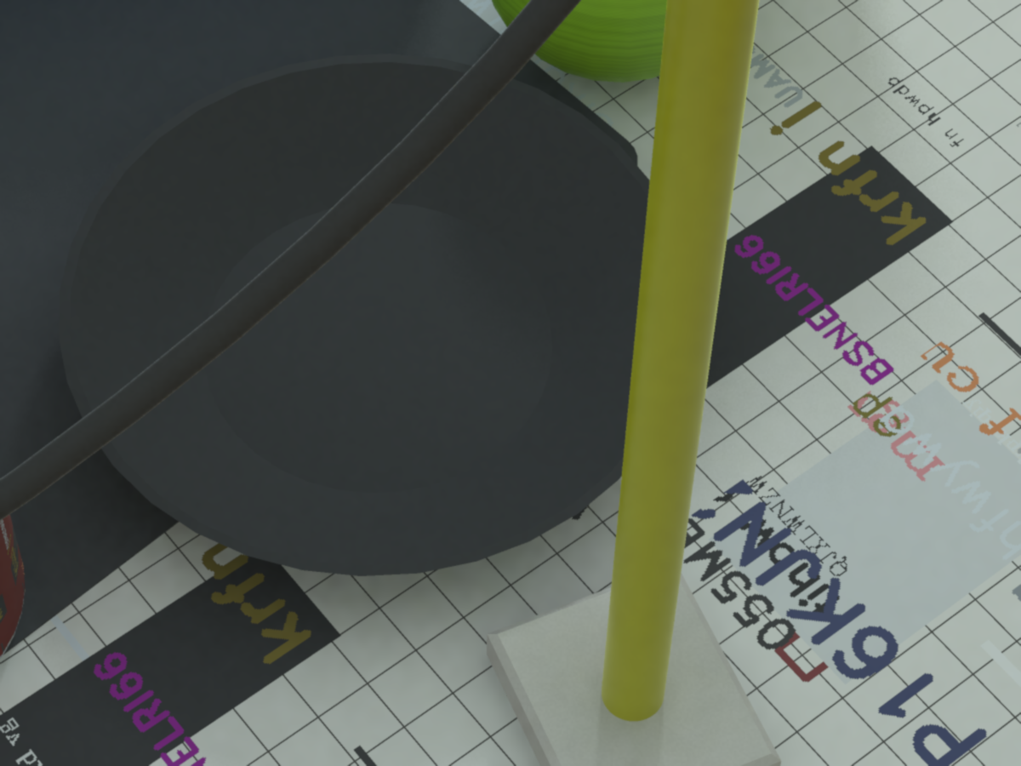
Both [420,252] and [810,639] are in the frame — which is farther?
[420,252]

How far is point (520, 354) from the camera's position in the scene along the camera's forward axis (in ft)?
2.50

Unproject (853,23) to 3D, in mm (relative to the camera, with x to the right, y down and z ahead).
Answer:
(102, -106, 834)

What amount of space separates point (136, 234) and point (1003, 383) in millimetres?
239

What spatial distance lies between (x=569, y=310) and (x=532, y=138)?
0.05 m

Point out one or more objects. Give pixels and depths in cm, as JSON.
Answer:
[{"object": "plate", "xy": [393, 345], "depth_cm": 76.4}]

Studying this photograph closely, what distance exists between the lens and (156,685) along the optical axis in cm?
71.2

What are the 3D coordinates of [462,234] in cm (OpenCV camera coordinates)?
(-1.3, -4.1, 78.4)

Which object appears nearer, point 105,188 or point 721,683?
point 721,683

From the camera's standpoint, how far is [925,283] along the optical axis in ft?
2.57

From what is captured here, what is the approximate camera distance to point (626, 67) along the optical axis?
0.79 meters

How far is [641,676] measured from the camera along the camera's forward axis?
2.203 ft

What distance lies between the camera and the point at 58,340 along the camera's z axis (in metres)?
0.77

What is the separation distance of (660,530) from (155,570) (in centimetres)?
17.1

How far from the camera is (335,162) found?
2.592ft

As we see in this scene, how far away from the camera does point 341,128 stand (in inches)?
31.12

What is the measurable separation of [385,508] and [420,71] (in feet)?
0.44
